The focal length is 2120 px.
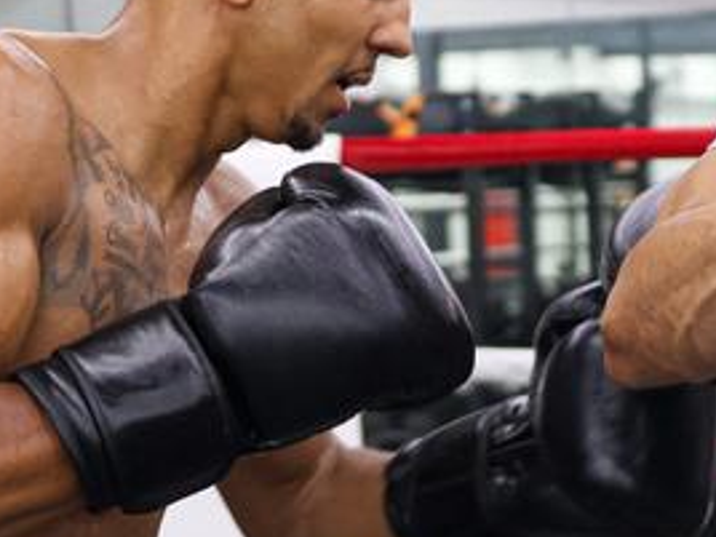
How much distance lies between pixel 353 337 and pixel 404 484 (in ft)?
1.04

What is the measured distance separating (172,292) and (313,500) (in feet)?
0.89

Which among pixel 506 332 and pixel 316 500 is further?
pixel 506 332

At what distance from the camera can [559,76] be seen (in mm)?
7462

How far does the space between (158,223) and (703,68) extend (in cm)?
600

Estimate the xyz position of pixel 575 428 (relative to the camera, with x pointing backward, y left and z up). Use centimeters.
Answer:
(-166, -17, -13)

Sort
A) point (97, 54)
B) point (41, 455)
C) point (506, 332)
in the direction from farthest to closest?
point (506, 332) → point (97, 54) → point (41, 455)

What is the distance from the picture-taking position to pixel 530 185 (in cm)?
528

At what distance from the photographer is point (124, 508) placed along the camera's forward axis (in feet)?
4.66

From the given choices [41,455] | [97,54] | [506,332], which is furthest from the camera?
[506,332]

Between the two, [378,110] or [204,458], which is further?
[378,110]

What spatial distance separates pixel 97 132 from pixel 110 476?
12.1 inches

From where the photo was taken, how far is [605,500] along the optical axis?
1667 mm

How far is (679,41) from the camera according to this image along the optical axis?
738 cm

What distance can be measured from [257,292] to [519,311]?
14.8 feet

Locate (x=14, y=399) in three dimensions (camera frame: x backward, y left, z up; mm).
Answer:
(-1402, 222, -85)

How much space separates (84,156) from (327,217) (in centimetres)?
18

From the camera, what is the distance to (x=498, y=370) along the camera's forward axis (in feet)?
8.09

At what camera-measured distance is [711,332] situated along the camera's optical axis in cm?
126

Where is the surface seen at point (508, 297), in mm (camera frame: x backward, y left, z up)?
(-6383, -455, -89)

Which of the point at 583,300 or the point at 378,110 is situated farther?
the point at 378,110

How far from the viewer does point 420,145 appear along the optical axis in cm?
253

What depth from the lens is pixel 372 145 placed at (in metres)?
2.57
